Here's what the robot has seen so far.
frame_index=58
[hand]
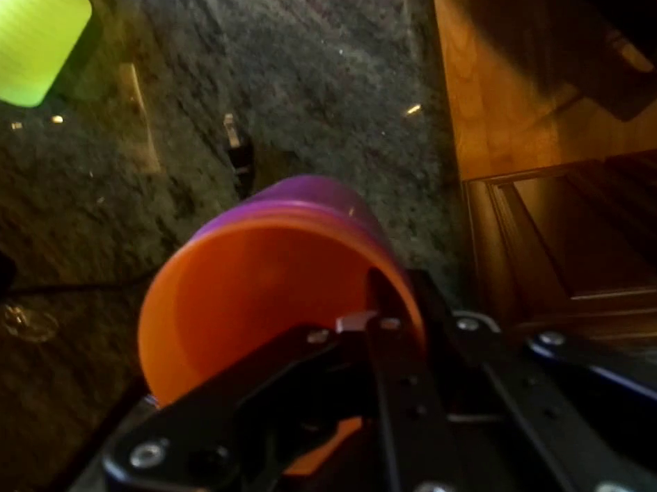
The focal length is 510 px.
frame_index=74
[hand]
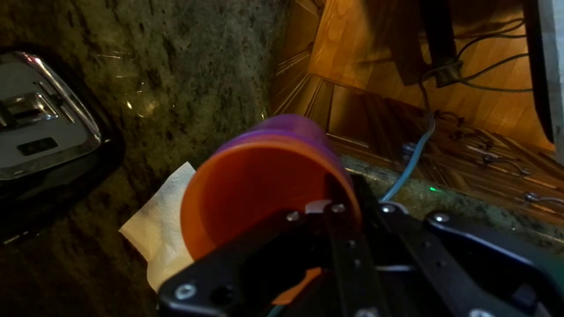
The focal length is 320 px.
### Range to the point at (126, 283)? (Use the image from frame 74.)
It's roughly 53.7 cm from the lens.

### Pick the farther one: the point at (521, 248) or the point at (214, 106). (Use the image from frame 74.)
The point at (214, 106) is further.

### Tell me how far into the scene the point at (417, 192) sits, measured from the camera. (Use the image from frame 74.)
Somewhere near 39.1 cm.

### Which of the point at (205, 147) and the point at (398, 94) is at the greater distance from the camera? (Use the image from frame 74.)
Looks like the point at (398, 94).

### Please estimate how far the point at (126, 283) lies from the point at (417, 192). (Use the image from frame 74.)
Around 47.7 cm, point to point.

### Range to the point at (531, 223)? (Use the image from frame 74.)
It's roughly 38.2 cm from the lens.

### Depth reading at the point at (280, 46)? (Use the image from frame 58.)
It's about 35.0 cm away.

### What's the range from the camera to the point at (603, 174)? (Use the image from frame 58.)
I'd estimate 95.4 cm.

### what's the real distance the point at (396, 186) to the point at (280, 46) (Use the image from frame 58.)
Somewhere around 12.6 cm.

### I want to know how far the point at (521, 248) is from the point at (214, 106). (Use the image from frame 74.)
Roughly 34.6 cm.

